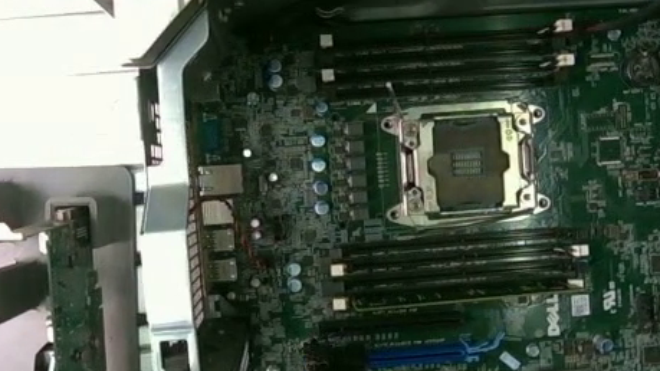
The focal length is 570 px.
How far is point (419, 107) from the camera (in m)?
0.348
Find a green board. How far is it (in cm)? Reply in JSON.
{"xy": [611, 148], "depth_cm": 35.3}
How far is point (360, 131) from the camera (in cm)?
34.6
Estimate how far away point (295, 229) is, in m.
0.351
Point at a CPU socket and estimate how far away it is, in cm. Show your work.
Pixel: (468, 161)
Edges: (400, 168), (535, 159)
Span in the image = sqrt((535 - 400)^2 + (168 - 159)^2) = 135 px
Actual span ≈ 8.4 cm
Depth = focal length * actual span / span in the image = 570 * 8.4 / 135 = 35.5 cm
